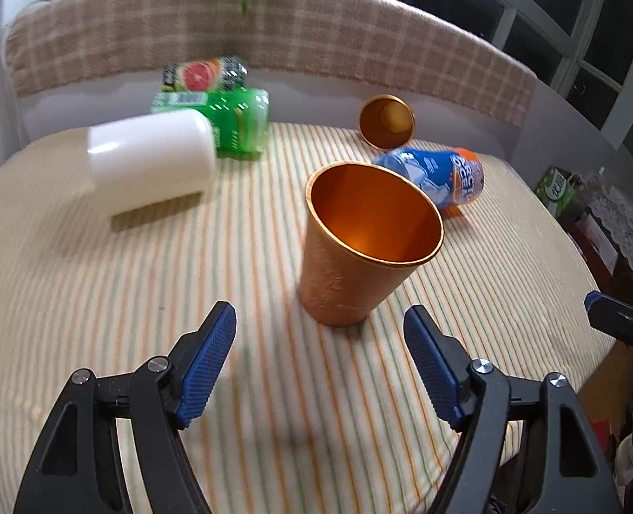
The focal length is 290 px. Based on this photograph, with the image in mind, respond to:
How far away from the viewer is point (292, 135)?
0.32m

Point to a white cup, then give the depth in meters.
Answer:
[151,158], 0.166 meters

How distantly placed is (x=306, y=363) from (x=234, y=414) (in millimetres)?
53

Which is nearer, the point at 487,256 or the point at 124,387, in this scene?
the point at 124,387

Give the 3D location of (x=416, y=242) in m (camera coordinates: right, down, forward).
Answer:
(0.056, -0.008, 0.152)

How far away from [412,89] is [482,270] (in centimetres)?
29.9

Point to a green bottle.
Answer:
(227, 119)

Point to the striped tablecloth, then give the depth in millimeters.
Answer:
(84,313), 140 millimeters

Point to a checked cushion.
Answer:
[270,42]

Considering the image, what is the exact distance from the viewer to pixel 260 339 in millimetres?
166

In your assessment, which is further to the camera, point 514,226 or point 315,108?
point 315,108

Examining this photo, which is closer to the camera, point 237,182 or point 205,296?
point 205,296

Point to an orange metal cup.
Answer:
(363, 247)

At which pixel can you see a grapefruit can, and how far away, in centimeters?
(205, 75), 24.7 centimeters

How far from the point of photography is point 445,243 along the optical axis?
258mm

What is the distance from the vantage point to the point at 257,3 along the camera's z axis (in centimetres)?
23.2

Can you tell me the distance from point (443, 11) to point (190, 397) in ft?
4.82

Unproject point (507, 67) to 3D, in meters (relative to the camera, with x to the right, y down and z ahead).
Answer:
(0.345, -0.329, 0.340)

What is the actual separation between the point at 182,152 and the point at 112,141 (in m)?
0.06

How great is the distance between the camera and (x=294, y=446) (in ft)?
0.43

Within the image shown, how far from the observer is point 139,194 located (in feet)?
0.58

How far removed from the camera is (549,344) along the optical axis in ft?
0.67

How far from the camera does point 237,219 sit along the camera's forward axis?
0.724 ft
